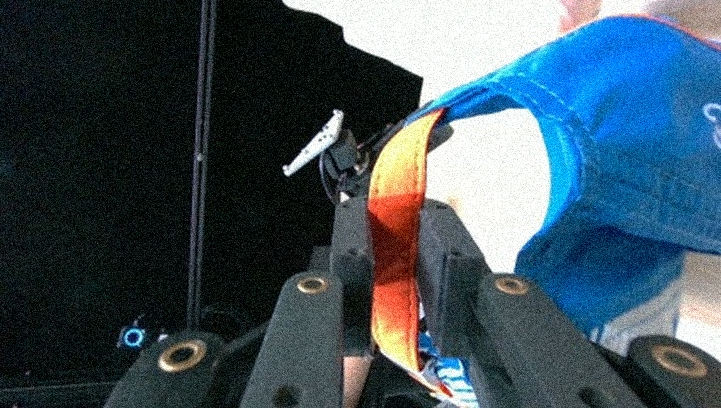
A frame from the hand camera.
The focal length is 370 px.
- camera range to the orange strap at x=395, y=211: 11.4 cm
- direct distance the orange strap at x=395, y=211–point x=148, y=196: 122.3 cm
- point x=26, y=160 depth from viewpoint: 104.8 cm
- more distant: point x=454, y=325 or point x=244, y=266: point x=244, y=266
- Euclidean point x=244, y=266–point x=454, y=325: 128.0 cm
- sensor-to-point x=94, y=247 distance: 114.9 cm
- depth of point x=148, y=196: 114.0 cm
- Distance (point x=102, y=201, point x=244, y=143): 45.8 cm
